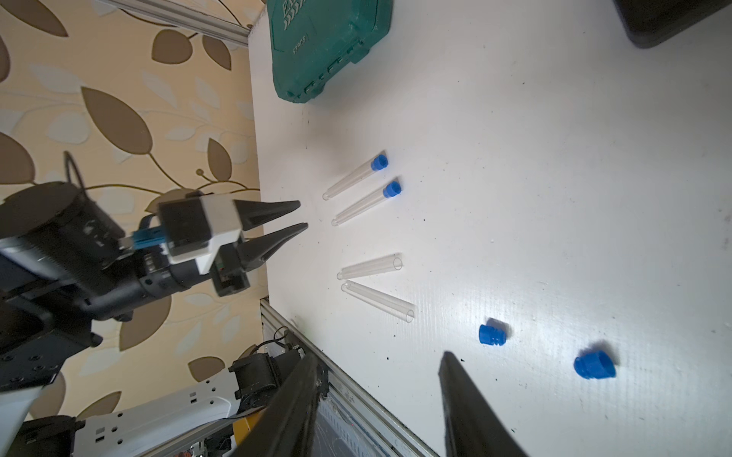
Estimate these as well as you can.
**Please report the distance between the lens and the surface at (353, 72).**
35.2 centimetres, roughly.

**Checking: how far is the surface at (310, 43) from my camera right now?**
About 33.0 centimetres from the camera.

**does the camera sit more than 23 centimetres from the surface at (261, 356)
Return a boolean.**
True

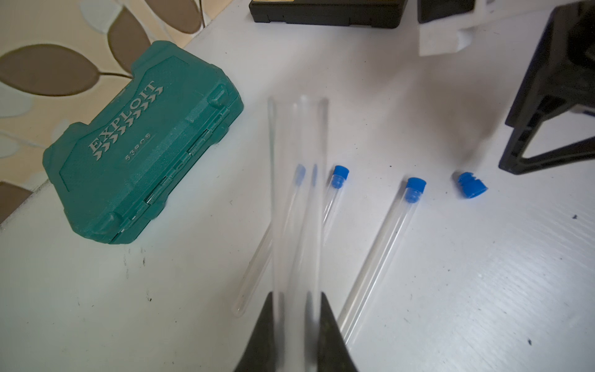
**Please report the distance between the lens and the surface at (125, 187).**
22.6 centimetres, roughly.

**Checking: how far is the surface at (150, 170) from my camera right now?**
About 23.3 centimetres from the camera.

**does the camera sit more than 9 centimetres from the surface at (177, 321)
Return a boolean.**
True

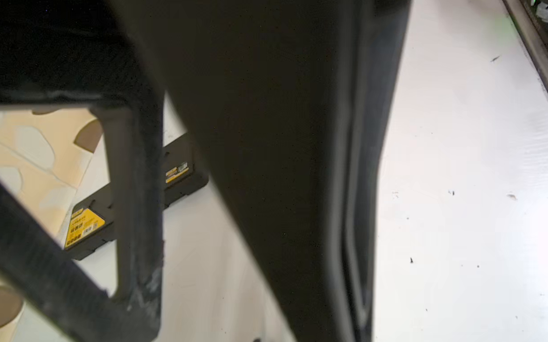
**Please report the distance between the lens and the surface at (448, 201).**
24.2 centimetres, roughly.

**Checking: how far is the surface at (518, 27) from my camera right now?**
About 29.0 centimetres from the camera.

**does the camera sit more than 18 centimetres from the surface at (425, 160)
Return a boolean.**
True

